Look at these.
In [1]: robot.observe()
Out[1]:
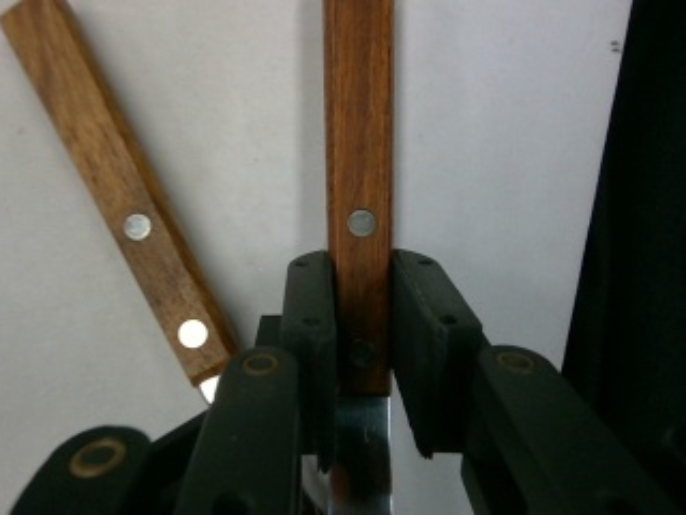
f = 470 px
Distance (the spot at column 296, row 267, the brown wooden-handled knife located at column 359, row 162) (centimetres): 2.4
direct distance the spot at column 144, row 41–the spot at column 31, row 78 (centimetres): 2.8
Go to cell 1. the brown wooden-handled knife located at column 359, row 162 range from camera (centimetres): 8.8
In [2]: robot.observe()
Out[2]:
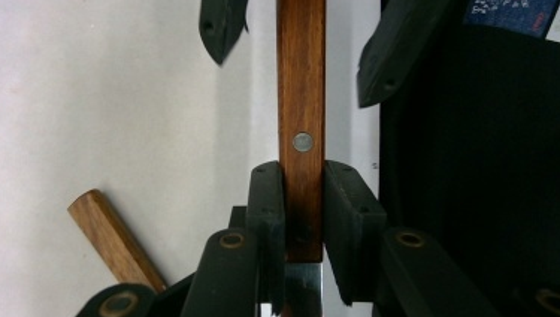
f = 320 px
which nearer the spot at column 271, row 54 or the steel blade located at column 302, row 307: steel blade located at column 302, row 307
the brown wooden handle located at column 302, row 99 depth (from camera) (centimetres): 8.7
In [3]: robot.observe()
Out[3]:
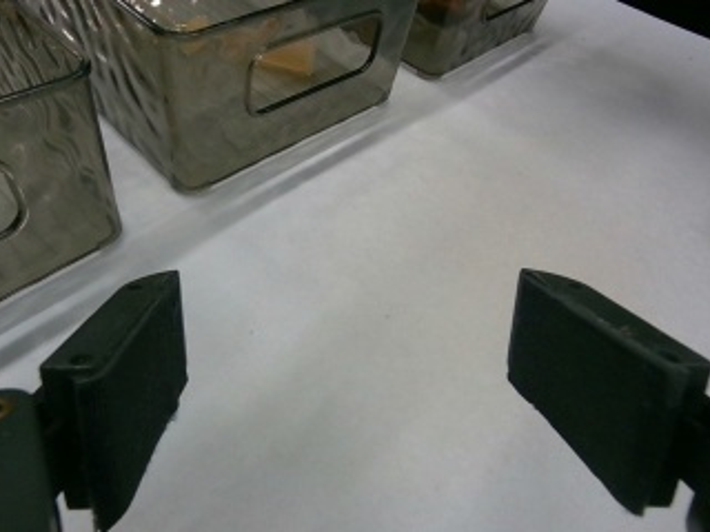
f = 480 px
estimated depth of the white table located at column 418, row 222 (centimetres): 23.5
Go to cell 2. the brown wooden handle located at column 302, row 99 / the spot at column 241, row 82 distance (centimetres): 8.2
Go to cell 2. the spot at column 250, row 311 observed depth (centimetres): 4.9
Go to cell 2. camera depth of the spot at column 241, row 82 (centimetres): 16.3
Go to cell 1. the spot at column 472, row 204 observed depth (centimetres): 11.6
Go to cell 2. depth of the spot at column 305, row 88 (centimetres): 8.7
